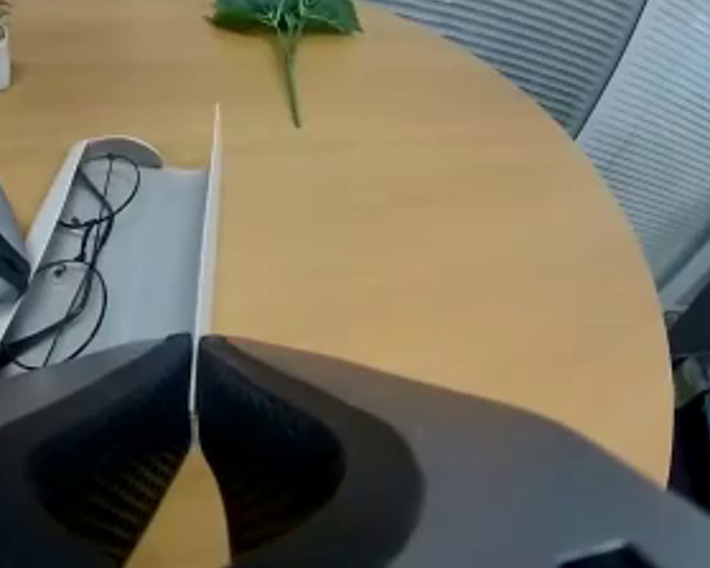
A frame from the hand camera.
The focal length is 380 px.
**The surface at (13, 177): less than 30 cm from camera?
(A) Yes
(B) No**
(A) Yes

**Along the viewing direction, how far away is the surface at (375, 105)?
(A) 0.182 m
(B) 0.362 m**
(B) 0.362 m

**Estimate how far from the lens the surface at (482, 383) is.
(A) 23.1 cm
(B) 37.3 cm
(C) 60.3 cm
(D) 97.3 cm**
(A) 23.1 cm

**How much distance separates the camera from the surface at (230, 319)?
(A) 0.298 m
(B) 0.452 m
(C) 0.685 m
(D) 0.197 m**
(D) 0.197 m

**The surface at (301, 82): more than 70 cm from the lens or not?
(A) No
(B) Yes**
(A) No

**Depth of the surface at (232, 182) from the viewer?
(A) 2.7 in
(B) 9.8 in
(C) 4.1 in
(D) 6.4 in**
(B) 9.8 in

